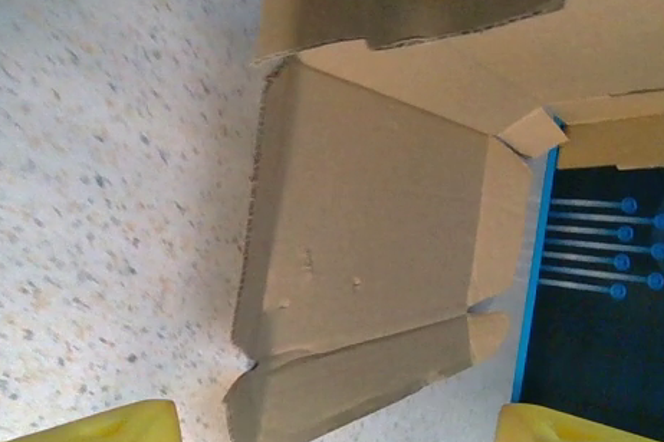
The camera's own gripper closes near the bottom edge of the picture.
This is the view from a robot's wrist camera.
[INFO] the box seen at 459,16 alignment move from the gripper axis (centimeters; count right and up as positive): (4, 5)
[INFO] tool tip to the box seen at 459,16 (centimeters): 15
